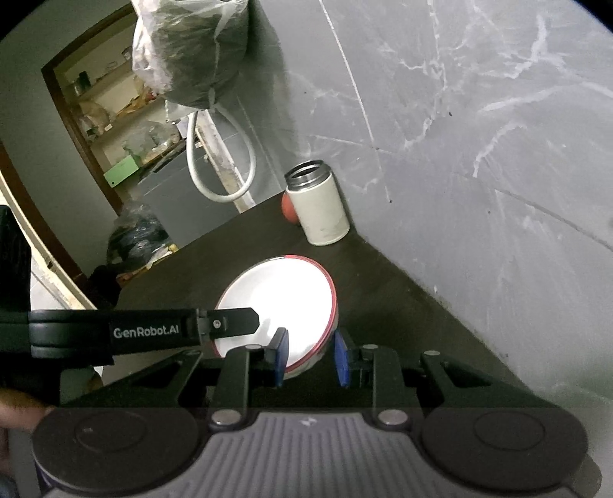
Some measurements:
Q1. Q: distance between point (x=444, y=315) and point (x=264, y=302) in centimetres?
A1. 17 centimeters

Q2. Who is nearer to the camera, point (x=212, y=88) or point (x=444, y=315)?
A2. point (x=444, y=315)

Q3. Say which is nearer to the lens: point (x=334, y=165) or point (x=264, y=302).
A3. point (x=264, y=302)

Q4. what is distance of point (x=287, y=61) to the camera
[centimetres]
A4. 28 centimeters

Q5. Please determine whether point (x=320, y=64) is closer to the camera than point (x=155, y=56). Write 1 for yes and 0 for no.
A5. 1

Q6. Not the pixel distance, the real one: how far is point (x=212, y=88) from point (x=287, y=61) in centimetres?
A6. 17 centimeters

